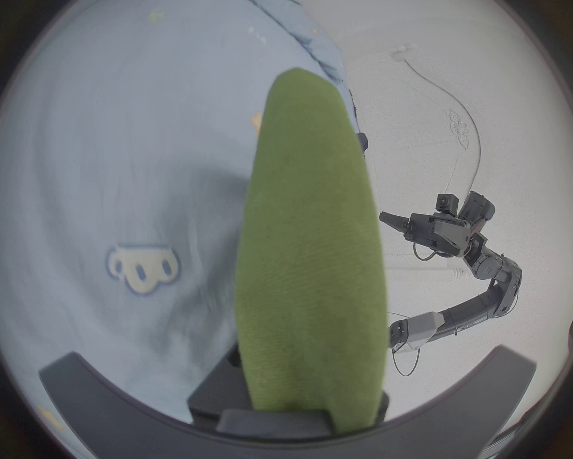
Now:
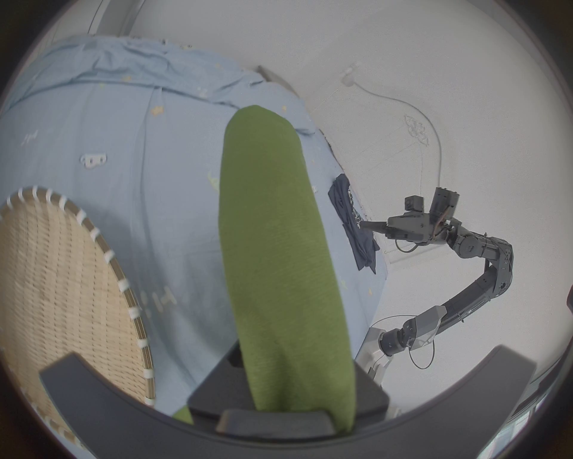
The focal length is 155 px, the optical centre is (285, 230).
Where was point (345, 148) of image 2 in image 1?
[372, 117]
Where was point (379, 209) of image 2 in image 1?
[389, 199]
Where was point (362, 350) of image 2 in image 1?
hidden
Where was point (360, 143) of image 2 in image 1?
[391, 118]
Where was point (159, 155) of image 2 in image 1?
out of view
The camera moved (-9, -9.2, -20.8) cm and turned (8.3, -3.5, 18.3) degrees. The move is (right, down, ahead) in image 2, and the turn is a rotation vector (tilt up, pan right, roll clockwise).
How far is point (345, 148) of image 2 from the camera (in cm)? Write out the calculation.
Match in image 1: (372, 117)
Lens distortion: too large to triangulate
Depth ≈ 97.0 cm
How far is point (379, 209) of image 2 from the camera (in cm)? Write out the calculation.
Match in image 1: (389, 199)
Lens distortion: too large to triangulate
Depth ≈ 89.7 cm
